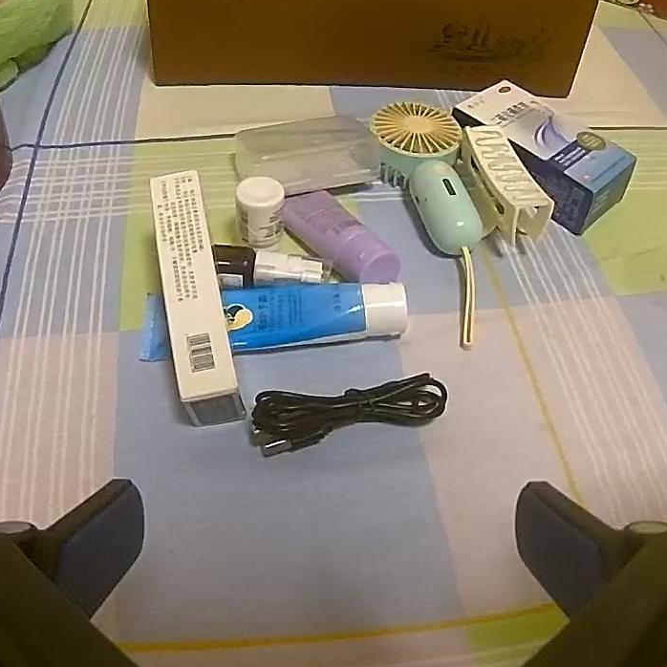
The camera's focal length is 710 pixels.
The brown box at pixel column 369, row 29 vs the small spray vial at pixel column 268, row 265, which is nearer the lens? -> The small spray vial.
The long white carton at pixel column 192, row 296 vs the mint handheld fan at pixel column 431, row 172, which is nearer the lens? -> The long white carton.
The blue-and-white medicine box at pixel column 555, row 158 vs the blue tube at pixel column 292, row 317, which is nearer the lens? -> The blue tube.
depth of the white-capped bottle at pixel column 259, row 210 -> 38.1 centimeters.
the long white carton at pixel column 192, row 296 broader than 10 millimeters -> Yes.
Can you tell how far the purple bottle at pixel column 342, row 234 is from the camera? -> 39.7 centimeters.
